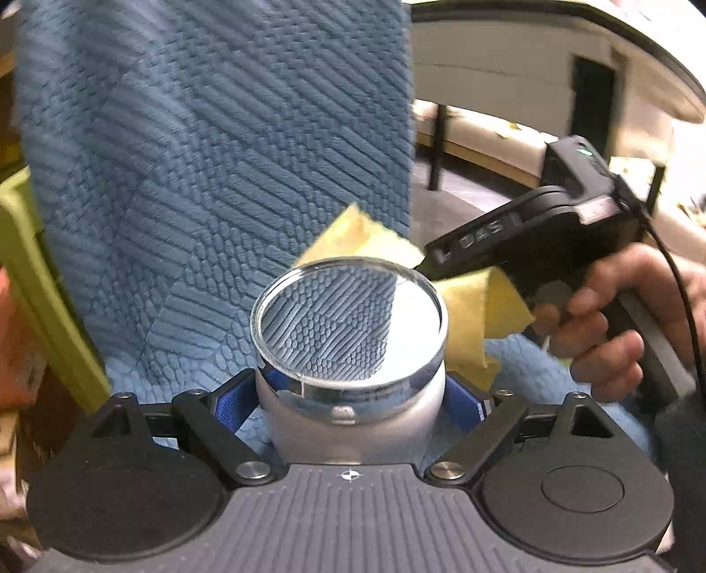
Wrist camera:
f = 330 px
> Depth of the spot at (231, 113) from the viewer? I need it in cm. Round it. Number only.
20
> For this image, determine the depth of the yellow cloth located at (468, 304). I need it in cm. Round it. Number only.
15
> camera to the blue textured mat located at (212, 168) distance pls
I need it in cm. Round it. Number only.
21
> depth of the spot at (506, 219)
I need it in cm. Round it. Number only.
14
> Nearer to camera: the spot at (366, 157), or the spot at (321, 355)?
spot at (321, 355)
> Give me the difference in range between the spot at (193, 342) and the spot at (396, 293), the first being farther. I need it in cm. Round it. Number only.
13
